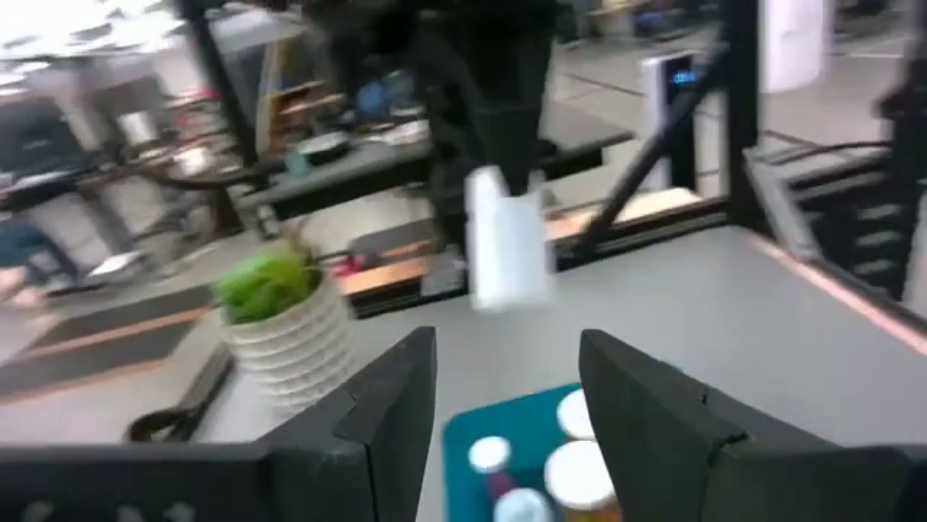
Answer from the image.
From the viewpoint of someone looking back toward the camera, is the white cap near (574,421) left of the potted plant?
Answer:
yes
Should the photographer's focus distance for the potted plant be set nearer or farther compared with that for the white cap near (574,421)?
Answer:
farther
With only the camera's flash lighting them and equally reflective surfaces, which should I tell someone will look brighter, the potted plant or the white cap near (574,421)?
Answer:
the white cap
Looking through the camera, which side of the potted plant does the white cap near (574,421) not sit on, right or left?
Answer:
left
